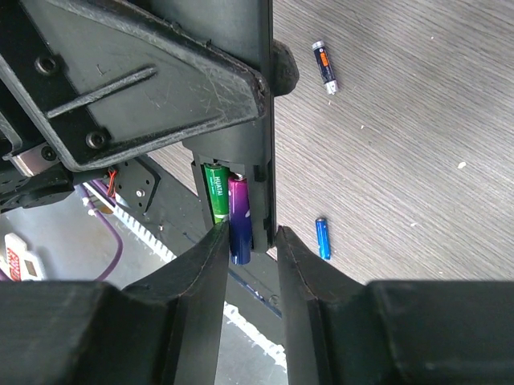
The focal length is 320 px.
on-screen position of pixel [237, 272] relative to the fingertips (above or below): below
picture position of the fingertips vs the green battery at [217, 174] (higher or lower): lower
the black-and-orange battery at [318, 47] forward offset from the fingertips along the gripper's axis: 17 cm
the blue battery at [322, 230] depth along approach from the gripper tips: 8 cm
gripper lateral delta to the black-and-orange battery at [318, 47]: right by 5 cm
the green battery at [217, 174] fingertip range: 4 cm
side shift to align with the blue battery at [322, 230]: right by 6 cm
